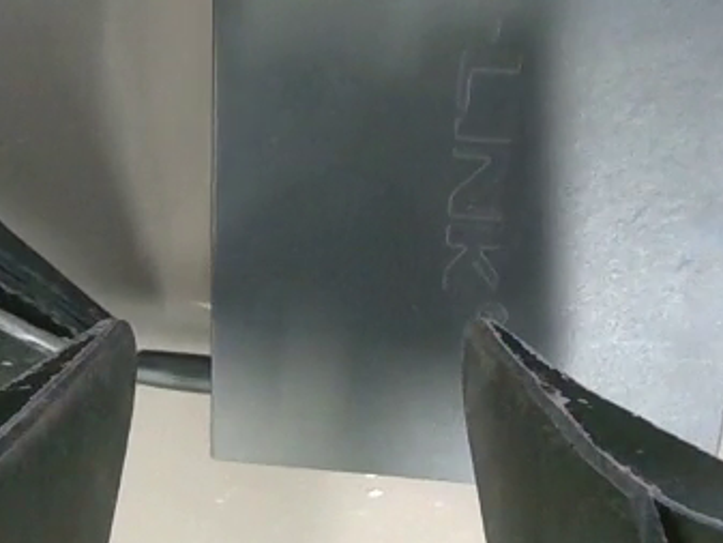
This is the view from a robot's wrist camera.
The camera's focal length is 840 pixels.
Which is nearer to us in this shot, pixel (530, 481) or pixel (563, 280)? Pretty sure it's pixel (530, 481).
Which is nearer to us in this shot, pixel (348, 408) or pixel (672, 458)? Pretty sure it's pixel (672, 458).
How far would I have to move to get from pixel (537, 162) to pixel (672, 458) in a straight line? That's roughly 7.4 centimetres.
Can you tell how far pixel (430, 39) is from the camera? That's 14.8 centimetres.
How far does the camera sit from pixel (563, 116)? I'd say 15.0 centimetres.
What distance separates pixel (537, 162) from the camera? 15.3 centimetres from the camera.
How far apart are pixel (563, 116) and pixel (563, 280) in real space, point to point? Approximately 3.0 centimetres.
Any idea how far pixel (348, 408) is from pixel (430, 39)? The distance is about 7.4 centimetres.
